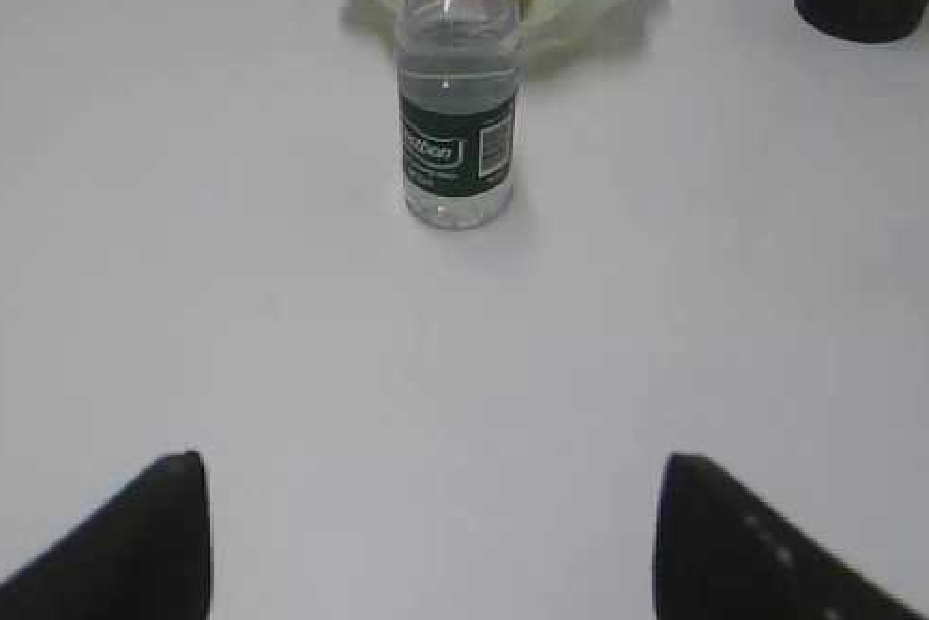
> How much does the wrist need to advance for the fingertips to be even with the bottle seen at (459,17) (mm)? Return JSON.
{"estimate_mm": 318}
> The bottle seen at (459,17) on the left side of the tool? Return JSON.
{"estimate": false}
